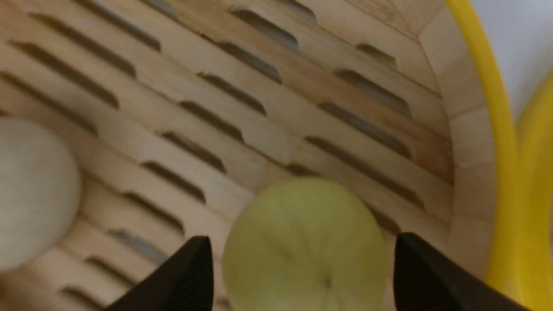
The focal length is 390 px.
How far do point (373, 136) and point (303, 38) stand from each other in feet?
0.18

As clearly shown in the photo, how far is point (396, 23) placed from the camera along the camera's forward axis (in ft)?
0.59

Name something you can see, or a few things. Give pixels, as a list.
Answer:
- off-white bun (35,190)
- pale yellow steamed bun (305,242)

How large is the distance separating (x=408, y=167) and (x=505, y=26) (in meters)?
0.08

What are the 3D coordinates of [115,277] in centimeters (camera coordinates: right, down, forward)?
(-7.0, 5.1, 17.2)

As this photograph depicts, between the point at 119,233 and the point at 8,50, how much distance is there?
0.331 feet

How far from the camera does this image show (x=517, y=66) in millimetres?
173

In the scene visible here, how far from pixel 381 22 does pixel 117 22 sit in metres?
0.12

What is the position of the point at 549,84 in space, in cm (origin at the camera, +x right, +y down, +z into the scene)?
(11.5, -3.2, 16.5)

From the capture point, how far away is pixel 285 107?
17.6 cm

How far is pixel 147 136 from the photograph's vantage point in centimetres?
17.6

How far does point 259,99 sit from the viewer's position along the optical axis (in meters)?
0.18

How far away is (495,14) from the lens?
17.5cm

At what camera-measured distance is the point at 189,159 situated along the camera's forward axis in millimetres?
174

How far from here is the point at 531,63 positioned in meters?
0.17
